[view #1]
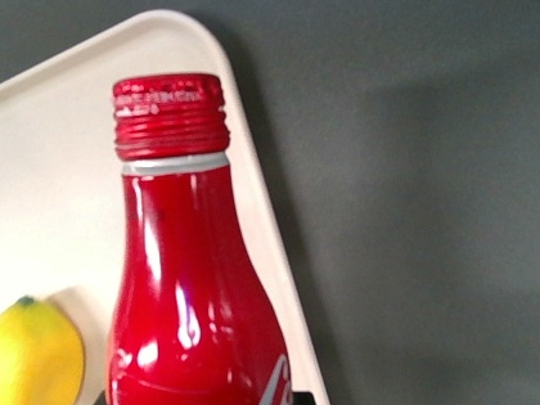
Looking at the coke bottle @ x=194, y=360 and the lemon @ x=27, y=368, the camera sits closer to the coke bottle.
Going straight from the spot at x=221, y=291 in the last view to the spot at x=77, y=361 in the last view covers 19.2 centimeters.
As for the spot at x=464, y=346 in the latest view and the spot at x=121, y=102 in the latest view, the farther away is the spot at x=464, y=346 in the latest view.
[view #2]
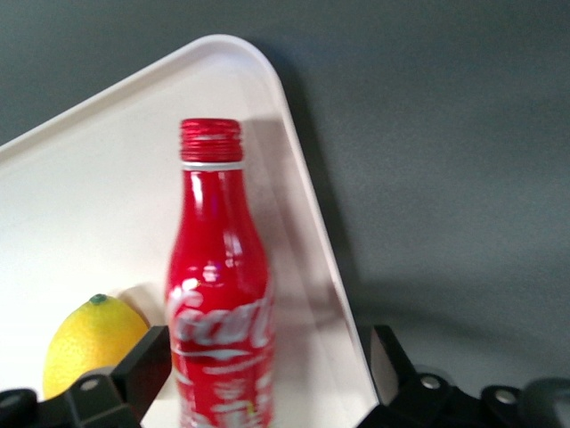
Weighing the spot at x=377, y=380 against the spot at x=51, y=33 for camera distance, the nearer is the spot at x=377, y=380.
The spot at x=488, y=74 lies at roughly 14.5 centimeters from the camera.
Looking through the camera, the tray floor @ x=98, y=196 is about 21.8 centimeters away.
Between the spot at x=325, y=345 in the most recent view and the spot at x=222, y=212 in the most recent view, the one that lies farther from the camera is the spot at x=325, y=345 in the most recent view.
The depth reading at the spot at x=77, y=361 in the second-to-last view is 26.0 centimeters.
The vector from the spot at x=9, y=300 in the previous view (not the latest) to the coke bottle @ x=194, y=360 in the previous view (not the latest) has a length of 22.7 centimeters.
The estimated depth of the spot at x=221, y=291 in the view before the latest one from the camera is 10.8 centimeters.
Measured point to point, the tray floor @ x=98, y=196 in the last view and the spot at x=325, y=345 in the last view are 16.7 centimeters apart.
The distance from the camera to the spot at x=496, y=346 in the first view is 21.2 centimeters.
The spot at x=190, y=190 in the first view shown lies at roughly 10.6 centimeters from the camera.
